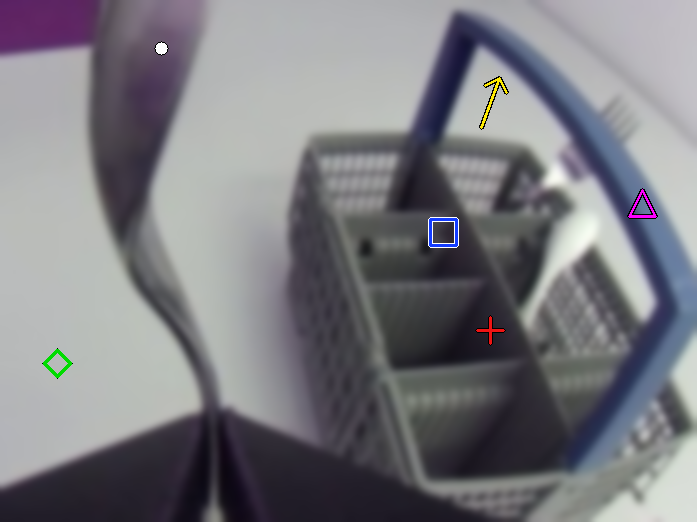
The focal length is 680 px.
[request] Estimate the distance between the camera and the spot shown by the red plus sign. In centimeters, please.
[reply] The spot shown by the red plus sign has a depth from the camera of 32.8 centimeters.
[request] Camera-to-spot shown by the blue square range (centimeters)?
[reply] Measured from the camera, the spot shown by the blue square is 37.3 centimeters away.
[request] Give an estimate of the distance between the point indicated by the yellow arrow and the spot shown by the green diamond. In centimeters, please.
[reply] Measured in 3D, the distance from the point indicated by the yellow arrow to the spot shown by the green diamond is 59.5 centimeters.
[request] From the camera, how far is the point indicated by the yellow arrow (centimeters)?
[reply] The camera sees the point indicated by the yellow arrow at a depth of 76.3 centimeters.
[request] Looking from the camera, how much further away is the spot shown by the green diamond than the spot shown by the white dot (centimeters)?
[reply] Subtracting the depth of the spot shown by the white dot from that of the spot shown by the green diamond gives 30.7 centimeters.
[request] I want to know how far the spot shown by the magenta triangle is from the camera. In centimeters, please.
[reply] The camera sees the spot shown by the magenta triangle at a depth of 22.1 centimeters.
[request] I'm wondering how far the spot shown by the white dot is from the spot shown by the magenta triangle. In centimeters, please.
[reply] The actual distance between the spot shown by the magenta triangle and the spot shown by the white dot is close to 19.9 centimeters.
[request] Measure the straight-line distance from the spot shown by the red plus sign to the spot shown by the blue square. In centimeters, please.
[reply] The spot shown by the red plus sign and the spot shown by the blue square are 7.0 centimeters apart.
